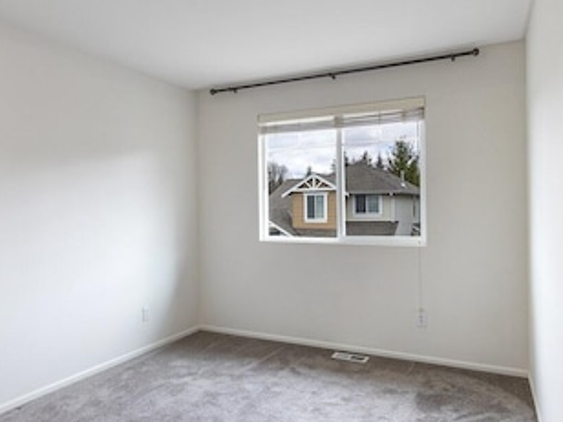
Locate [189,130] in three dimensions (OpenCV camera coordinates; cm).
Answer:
(-92, -79, 449)

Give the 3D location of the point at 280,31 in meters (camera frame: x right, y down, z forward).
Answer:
(-0.02, -1.18, 3.08)

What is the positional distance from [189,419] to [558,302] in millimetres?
2030

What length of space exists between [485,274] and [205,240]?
98.2 inches

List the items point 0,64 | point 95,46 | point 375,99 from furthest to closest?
point 375,99, point 95,46, point 0,64

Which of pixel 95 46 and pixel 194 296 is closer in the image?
pixel 95 46

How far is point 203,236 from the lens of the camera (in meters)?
4.60

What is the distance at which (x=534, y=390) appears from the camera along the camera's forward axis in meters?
3.01

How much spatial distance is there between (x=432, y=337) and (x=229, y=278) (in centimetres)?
188

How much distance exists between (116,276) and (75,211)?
2.15 feet

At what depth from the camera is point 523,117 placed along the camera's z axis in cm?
340

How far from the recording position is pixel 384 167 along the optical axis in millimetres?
3994

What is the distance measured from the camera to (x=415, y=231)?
153 inches

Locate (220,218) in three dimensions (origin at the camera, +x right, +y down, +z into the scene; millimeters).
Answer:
(-617, 70, 4512)

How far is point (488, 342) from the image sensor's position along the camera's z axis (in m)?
3.56

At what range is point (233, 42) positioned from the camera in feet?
10.7

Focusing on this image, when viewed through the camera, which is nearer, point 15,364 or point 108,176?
point 15,364

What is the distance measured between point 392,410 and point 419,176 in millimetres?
1812

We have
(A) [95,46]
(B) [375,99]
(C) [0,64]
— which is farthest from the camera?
(B) [375,99]

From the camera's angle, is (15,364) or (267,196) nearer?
(15,364)

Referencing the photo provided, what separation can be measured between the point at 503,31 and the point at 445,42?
37cm

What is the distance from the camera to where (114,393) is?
3058mm

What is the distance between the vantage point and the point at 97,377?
11.0 feet
